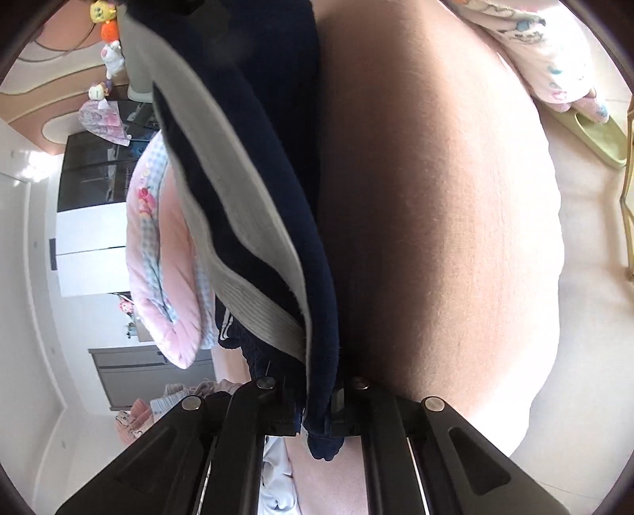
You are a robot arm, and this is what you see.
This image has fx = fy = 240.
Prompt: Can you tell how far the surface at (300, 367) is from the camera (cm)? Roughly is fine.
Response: 8 centimeters

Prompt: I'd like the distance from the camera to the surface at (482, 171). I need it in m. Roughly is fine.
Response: 0.06 meters

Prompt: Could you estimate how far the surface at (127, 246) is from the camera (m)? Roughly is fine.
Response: 0.72 meters

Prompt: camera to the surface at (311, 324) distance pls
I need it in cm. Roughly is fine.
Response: 6 centimeters

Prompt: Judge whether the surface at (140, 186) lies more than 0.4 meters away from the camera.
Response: yes

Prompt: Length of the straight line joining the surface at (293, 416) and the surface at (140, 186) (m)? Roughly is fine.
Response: 0.93 meters

